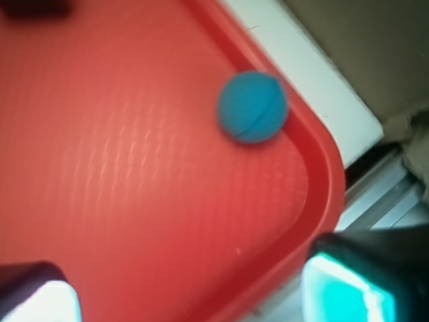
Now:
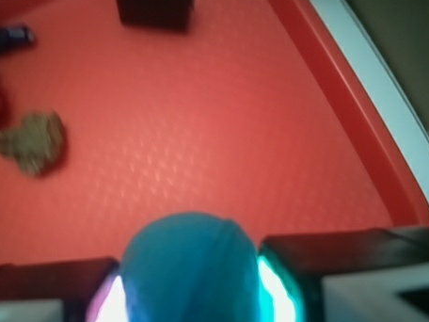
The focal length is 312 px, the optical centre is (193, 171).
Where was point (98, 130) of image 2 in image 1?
[4, 131]
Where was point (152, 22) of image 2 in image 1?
[32, 13]
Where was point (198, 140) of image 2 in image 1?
[100, 118]
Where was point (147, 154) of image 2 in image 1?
[54, 143]
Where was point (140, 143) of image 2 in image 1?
[45, 134]
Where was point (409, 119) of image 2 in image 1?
[308, 50]
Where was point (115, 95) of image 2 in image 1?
[12, 94]
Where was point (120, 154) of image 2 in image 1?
[29, 149]
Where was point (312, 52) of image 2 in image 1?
[194, 5]
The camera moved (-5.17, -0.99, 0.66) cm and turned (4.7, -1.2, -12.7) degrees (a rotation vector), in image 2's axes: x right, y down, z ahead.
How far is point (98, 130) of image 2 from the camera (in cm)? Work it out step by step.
In image 1: (4, 131)
Lens distortion: too large to triangulate
Depth ~ 19.4 cm
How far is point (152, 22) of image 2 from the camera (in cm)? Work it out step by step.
In image 1: (32, 13)
Lens distortion: too large to triangulate
Depth ~ 20.2 cm
